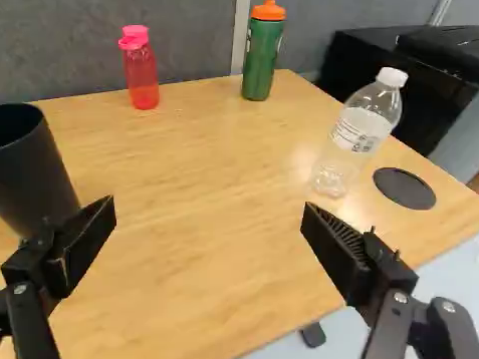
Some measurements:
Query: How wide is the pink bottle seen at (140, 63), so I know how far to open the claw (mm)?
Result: about 63 mm
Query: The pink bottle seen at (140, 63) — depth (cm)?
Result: about 48.0 cm
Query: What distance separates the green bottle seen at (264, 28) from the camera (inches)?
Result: about 19.7 in
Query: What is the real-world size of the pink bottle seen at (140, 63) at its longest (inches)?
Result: about 6.7 in
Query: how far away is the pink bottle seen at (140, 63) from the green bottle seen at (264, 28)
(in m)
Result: about 0.268 m
